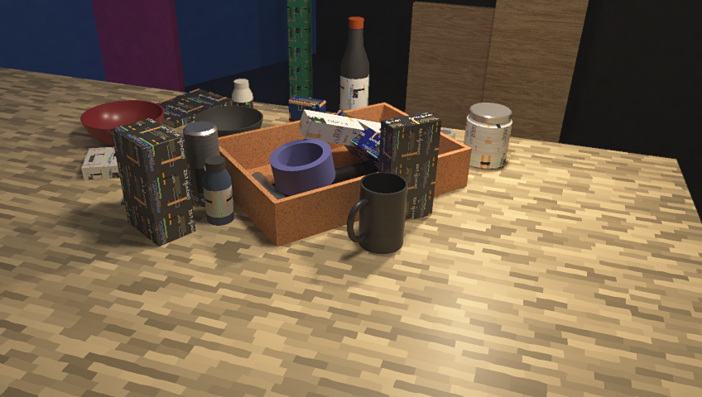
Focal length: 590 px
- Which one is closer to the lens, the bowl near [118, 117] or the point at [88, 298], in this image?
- The point at [88, 298].
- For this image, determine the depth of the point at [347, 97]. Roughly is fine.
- 124 cm.
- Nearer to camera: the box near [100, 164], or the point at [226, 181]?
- The point at [226, 181].
